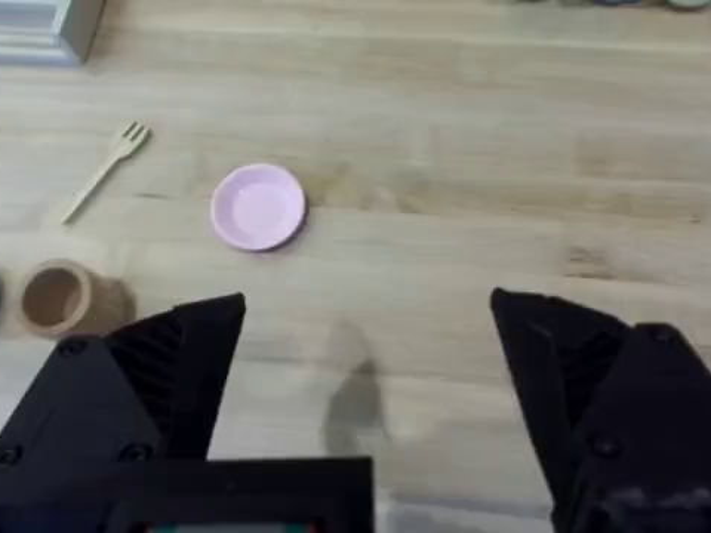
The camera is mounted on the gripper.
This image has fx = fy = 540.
Query: Estimate how far from the lens point 224,205 is.
A) 79.9 centimetres B) 26.4 centimetres C) 45.9 centimetres
Result: C) 45.9 centimetres
Query: How far is point 243,385 from where the picture was taken?
A) 41.7 centimetres B) 26.5 centimetres
Result: A) 41.7 centimetres
Query: which one is more distant point 633,37 or point 255,431
A) point 255,431 B) point 633,37
Result: B) point 633,37
Query: distance camera point 199,144
A) 103.5 centimetres B) 48.8 centimetres C) 219.5 centimetres D) 23.0 centimetres
Result: B) 48.8 centimetres
Query: What is the Euclidean distance between point 55,76 and point 243,385?
A) 60.6 centimetres B) 35.8 centimetres C) 173.5 centimetres D) 102.6 centimetres
Result: B) 35.8 centimetres
Query: quick q: point 55,76 under 100 centimetres from the cam?
A) No B) Yes
Result: B) Yes
